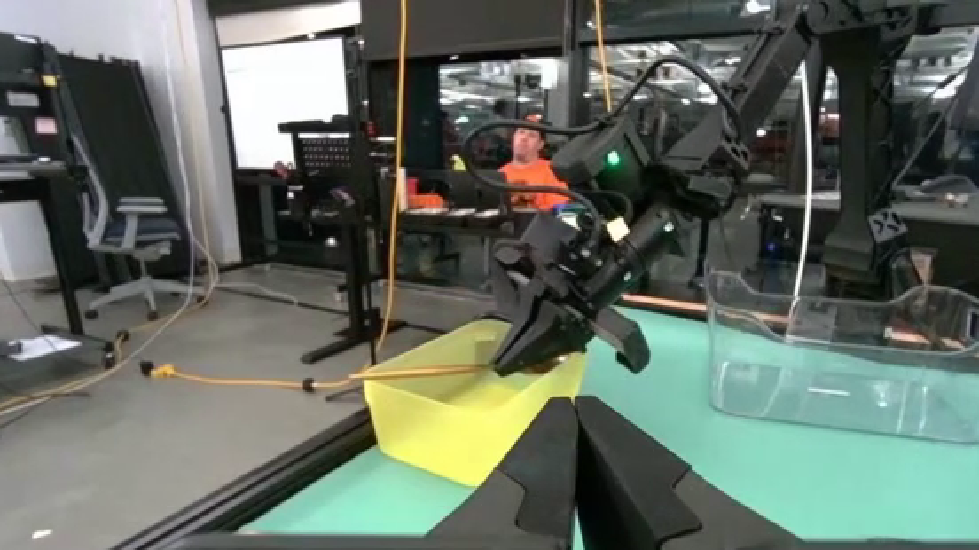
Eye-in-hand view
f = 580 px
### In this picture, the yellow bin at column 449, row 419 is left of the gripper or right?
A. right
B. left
B.

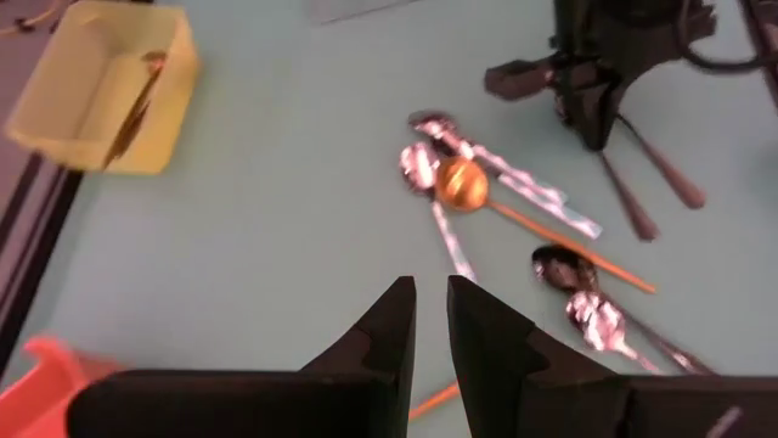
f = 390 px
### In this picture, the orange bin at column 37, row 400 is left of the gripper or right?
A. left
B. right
A.

